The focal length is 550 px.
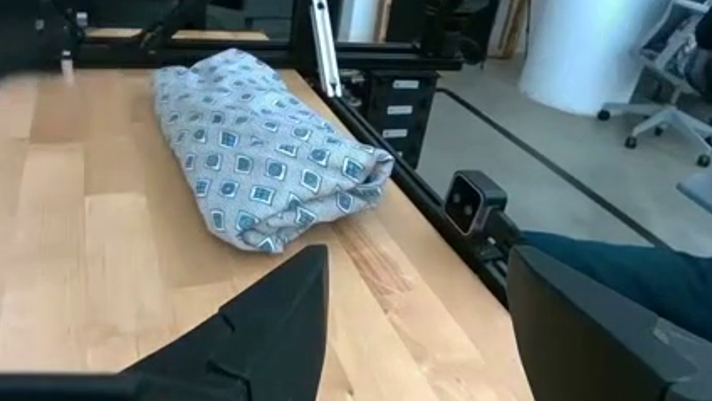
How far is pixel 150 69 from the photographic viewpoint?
74.1 cm

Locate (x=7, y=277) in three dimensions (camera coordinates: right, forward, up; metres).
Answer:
(-0.231, 0.364, -0.051)

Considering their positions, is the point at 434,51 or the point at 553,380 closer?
the point at 553,380

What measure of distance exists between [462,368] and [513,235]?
14.0 cm

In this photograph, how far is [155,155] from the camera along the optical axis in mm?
543

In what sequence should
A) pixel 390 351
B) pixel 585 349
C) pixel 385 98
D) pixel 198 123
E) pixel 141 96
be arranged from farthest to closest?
pixel 385 98, pixel 141 96, pixel 198 123, pixel 390 351, pixel 585 349

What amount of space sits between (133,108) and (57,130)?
9.6 cm

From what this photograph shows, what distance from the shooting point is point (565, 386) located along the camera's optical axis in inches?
3.26

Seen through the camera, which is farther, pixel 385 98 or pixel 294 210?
pixel 385 98

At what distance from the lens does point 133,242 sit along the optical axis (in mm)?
421

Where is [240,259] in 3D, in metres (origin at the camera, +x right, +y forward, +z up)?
(-0.089, 0.427, -0.045)

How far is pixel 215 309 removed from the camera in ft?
1.23

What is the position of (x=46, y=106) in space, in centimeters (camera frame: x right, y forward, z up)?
(-33.8, 58.9, 10.3)

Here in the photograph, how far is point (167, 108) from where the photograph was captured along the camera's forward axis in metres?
0.56

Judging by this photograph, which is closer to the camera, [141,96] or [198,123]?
[198,123]

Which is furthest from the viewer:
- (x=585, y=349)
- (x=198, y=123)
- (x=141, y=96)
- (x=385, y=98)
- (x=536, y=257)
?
(x=385, y=98)

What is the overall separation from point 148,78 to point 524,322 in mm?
708

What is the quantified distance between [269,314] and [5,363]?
30.7 centimetres

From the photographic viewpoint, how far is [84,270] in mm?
384

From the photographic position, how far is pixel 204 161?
0.47m

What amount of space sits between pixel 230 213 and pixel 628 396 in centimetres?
37.7

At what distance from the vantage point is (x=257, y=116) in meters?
0.51

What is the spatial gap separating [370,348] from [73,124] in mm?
401
